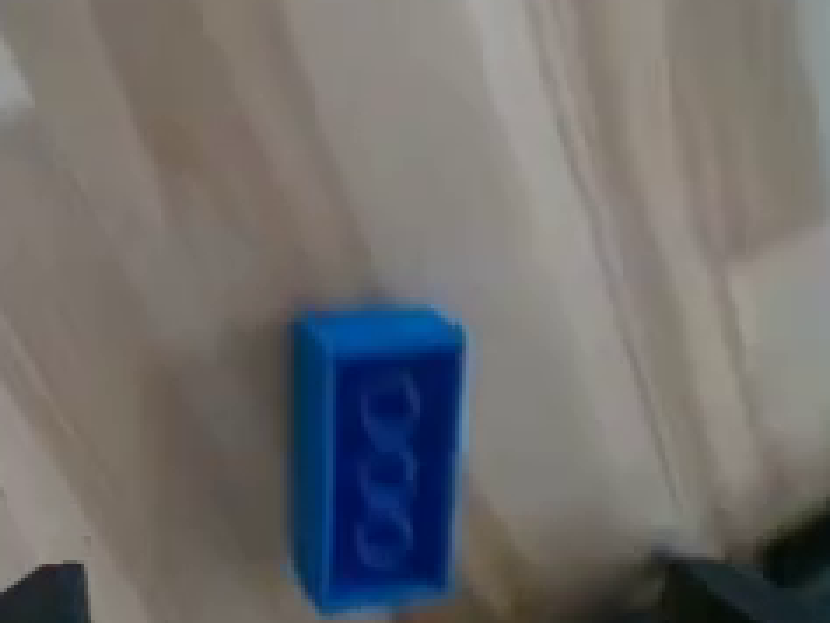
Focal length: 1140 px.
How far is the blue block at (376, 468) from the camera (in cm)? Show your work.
Actual span: about 7.0 cm
Endpoints: (376, 306), (376, 610)
Span in pixels = 610 - 306 = 304 px
Distance = focal length * actual span / span in pixels = 1140 * 7.0 / 304 = 26.2 cm
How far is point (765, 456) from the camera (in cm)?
31.9
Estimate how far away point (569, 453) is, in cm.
29.6
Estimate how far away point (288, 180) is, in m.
0.24
